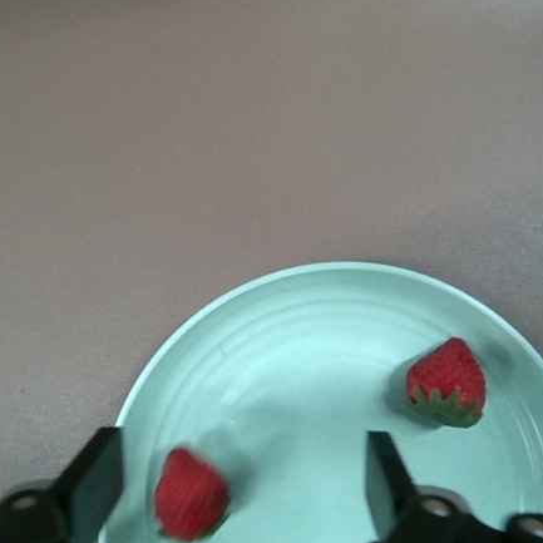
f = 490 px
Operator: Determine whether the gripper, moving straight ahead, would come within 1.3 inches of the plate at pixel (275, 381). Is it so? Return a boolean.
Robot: true
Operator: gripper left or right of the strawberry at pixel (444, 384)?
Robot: left
